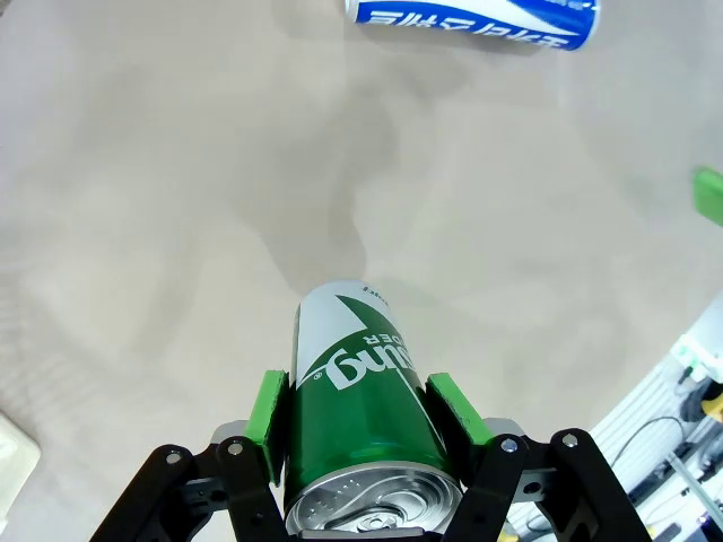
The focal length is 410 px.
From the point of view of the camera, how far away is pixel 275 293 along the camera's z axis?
9.99 inches

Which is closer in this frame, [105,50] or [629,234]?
[105,50]

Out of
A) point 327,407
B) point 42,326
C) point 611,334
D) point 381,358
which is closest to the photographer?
point 327,407

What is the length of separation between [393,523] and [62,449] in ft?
1.14

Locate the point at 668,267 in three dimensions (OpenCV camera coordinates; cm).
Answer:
(26.9, -1.0, 28.7)

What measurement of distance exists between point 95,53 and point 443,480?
0.906ft

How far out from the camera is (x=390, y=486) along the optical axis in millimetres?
99

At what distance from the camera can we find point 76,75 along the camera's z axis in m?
0.18

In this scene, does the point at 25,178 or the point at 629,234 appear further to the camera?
the point at 629,234

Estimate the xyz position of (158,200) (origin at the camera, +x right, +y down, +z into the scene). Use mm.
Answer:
(-121, -47, 223)

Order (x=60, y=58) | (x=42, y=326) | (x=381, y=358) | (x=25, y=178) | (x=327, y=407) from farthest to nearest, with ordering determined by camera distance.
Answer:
(x=42, y=326) → (x=25, y=178) → (x=60, y=58) → (x=381, y=358) → (x=327, y=407)

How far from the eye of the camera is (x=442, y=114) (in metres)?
0.23

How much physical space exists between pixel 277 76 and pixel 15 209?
0.666ft

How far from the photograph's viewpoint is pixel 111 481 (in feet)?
0.99

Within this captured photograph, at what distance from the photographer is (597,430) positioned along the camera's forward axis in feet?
1.78

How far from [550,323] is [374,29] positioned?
0.24 meters

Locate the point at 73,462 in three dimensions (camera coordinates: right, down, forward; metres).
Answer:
(-0.270, 0.174, 0.290)

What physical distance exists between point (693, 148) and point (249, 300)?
373 mm

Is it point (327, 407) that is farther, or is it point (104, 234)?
point (104, 234)

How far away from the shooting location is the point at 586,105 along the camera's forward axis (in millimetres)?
231

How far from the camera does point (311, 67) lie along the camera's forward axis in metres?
0.21

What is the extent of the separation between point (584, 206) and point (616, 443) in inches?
21.02

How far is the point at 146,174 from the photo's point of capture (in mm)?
216
